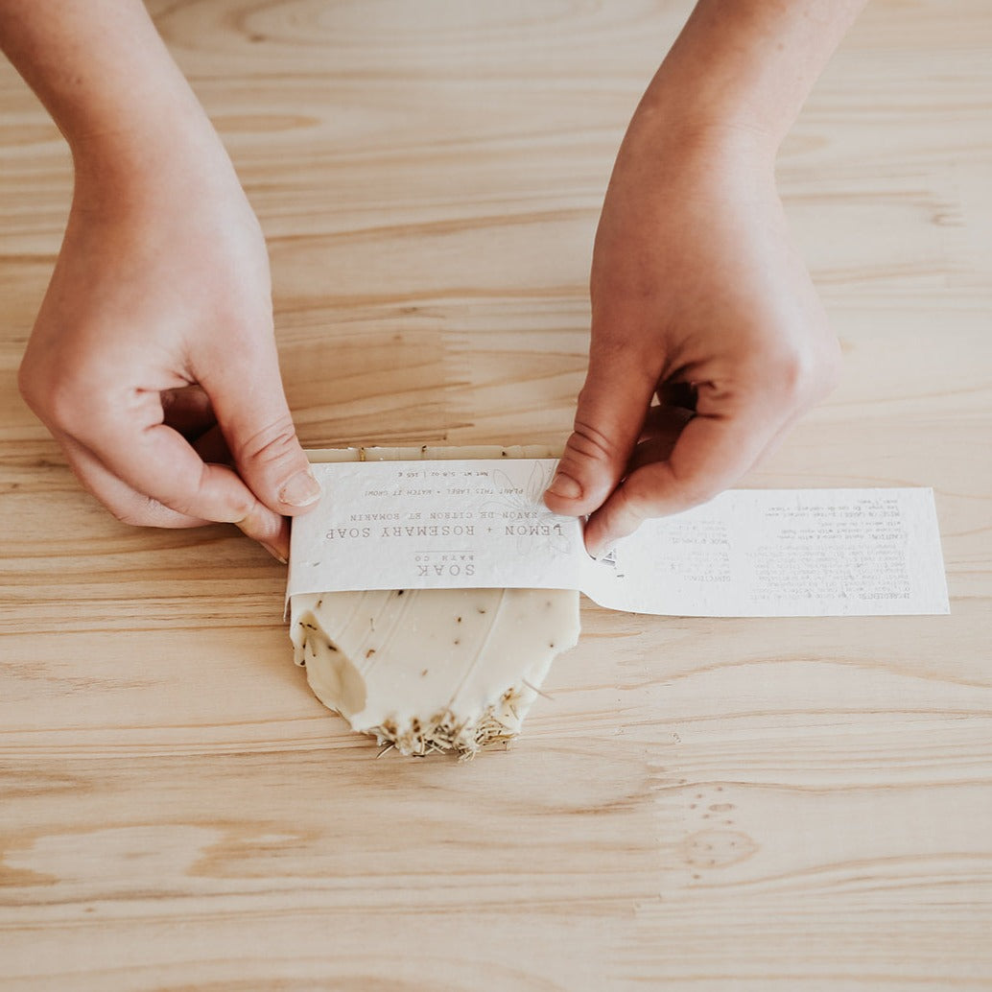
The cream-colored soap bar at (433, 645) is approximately 8 cm in width.
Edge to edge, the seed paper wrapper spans 5 cm.
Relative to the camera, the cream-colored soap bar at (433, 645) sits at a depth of 39 cm.
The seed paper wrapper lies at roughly 41 cm from the camera.
